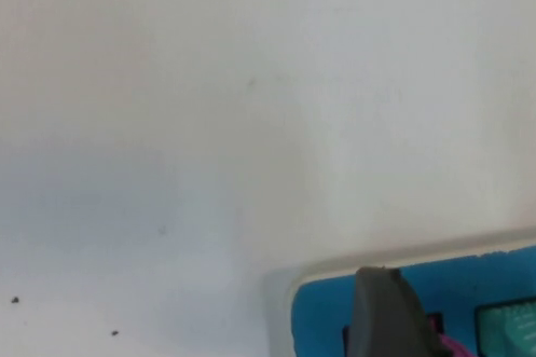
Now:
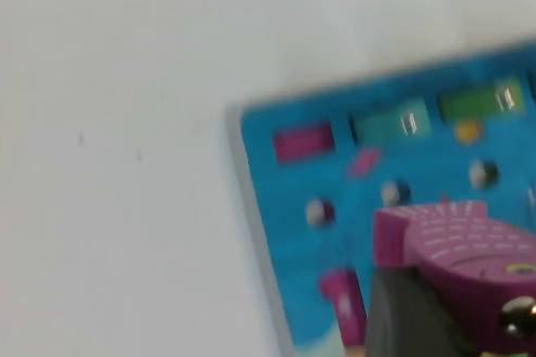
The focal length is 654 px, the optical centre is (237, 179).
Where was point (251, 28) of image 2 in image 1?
[305, 146]
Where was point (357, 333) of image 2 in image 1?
out of view
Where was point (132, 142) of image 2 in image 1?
[79, 322]
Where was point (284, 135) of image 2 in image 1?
[341, 331]
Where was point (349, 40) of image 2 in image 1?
[473, 182]
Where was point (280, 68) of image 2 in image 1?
[348, 219]
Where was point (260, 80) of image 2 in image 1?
[310, 235]
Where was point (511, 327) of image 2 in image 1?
moved
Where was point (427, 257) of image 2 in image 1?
moved
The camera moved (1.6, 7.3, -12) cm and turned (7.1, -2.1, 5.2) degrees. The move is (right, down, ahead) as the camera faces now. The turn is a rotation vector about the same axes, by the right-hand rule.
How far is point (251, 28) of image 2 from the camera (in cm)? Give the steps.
In image 1: (305, 146)
Lens distortion: small
Corrected for the turn = (305, 146) rotated by (-7.1, 2.1, -5.2) degrees = (330, 220)
Disparity in y = 220 − 28 = 192 px
Pixels from centre = 220 − 179 = 41 px
Depth = (focal length × move down − pixels from centre × move ahead) / disparity = (654 × 7.3 − 41 × (-12)) / 192 = (4774.2 − (-492)) / 192 = 5266.2 / 192 = 27.4 cm
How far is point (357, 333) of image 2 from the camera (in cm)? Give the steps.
In image 1: out of view, so can't triangulate
Estimated depth ≈ 28.1 cm
